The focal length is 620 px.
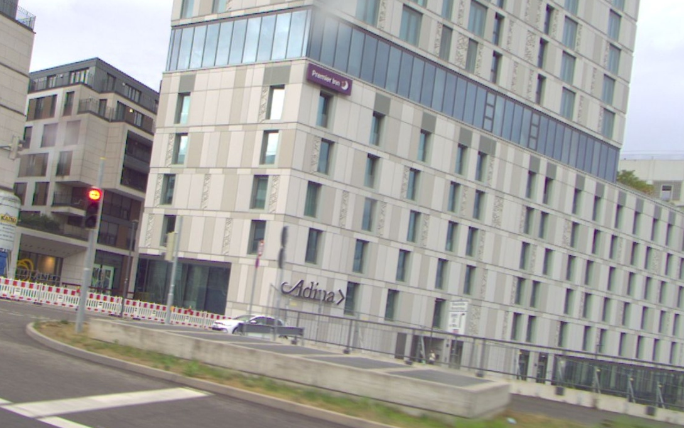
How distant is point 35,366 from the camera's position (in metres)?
8.45

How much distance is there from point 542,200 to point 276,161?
86.1 ft

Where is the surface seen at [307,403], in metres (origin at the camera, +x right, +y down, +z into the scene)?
(-0.48, 2.63, 8.77)

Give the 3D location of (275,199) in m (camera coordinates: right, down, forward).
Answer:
(-4.30, -0.91, 40.08)

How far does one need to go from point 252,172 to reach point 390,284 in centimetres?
1262

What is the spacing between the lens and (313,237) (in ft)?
136

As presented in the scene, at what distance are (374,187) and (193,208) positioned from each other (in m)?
12.7

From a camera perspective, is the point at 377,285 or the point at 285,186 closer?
the point at 285,186

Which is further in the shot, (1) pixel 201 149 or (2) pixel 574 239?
(2) pixel 574 239

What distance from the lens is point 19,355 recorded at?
921cm

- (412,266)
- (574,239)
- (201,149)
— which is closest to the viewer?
(201,149)

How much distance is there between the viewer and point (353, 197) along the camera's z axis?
43.1 metres

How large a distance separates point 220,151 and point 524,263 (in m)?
28.0

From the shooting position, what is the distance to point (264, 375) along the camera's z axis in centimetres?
1024

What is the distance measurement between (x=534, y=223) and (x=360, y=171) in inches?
762

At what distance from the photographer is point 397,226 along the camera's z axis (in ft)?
149

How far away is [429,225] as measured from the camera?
4762 cm

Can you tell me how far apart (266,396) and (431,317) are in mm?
40146

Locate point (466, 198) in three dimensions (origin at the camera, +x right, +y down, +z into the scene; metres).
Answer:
(9.50, -1.02, 50.31)

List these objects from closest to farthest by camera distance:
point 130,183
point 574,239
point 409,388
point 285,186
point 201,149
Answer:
point 409,388 < point 285,186 < point 201,149 < point 574,239 < point 130,183

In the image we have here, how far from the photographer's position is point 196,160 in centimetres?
4329

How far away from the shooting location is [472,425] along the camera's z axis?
28.6 ft
